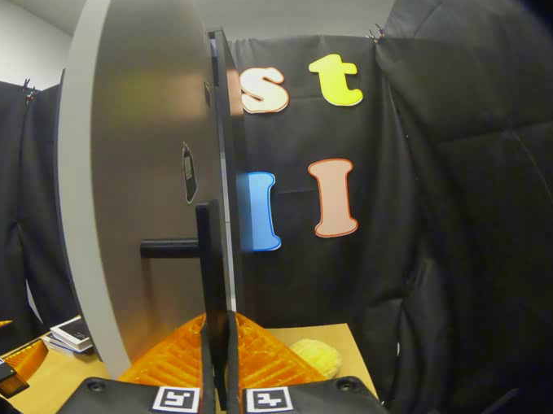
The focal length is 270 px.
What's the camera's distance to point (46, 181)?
77.2 cm.

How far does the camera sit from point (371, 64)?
92.8 cm.

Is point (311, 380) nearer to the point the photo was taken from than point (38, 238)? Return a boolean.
True

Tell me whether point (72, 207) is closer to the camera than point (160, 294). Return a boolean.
True

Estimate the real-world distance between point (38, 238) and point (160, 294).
113.7 cm.

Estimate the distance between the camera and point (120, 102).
10.2 cm.

